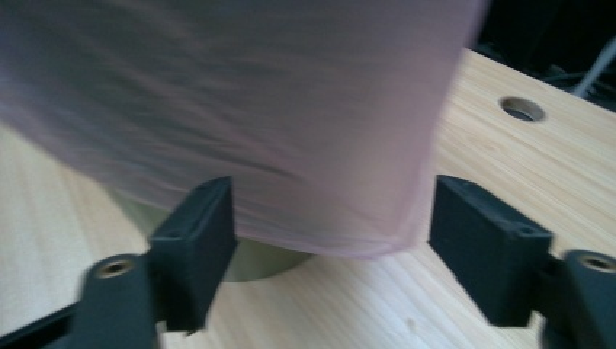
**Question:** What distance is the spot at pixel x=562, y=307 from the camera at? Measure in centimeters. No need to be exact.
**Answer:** That's 6cm.

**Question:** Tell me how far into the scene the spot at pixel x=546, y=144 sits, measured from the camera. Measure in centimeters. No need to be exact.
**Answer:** Approximately 32cm.

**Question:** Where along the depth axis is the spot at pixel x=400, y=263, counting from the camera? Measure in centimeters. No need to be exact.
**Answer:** The spot at pixel x=400, y=263 sits about 22cm away.

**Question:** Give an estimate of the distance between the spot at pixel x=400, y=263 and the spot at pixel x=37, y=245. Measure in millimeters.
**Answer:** Approximately 251mm.

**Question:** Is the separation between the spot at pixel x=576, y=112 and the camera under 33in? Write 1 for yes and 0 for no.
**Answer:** 1

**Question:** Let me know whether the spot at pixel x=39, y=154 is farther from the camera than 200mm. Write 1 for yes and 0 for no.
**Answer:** 1

